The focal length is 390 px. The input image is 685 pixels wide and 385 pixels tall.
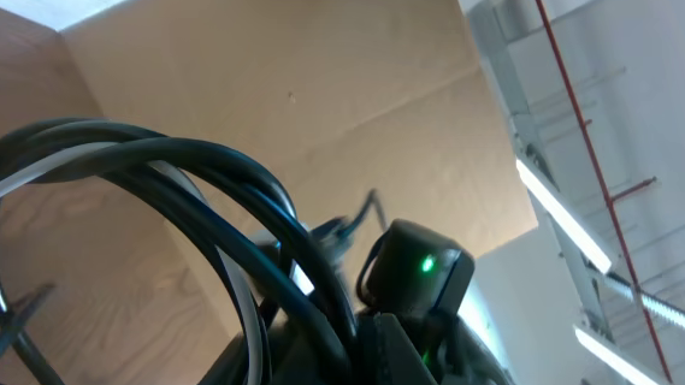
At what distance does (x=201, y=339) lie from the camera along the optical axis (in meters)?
0.782

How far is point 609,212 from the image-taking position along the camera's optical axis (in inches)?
133.55

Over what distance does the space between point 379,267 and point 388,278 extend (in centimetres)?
1.0

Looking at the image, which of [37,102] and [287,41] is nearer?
[37,102]

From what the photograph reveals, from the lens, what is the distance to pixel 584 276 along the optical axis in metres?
3.693

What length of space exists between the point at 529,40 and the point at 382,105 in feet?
9.220

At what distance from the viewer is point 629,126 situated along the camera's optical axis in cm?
309.4

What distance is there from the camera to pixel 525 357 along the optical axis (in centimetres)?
396.0

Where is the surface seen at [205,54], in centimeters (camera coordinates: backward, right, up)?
(-81.1, -28.1, 28.2)

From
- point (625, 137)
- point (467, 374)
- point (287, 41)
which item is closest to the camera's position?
point (467, 374)

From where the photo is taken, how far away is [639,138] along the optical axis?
3.070m

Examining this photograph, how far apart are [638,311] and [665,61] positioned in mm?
2308

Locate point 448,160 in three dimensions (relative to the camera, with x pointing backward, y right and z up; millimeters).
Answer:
(-880, 240, 72)

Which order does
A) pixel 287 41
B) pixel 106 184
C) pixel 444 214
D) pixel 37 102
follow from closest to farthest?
1. pixel 37 102
2. pixel 106 184
3. pixel 287 41
4. pixel 444 214

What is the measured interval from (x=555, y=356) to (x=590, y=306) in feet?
2.195

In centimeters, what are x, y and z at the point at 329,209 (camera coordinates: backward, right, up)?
(-88.0, -2.9, -3.9)

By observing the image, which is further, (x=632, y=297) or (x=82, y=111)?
(x=632, y=297)

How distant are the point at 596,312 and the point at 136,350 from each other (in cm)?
431.3

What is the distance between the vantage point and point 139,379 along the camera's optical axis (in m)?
0.561

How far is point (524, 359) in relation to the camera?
156.00 inches

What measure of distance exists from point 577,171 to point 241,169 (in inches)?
151.85

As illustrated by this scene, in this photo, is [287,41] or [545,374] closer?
[287,41]

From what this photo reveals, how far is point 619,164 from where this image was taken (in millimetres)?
3290
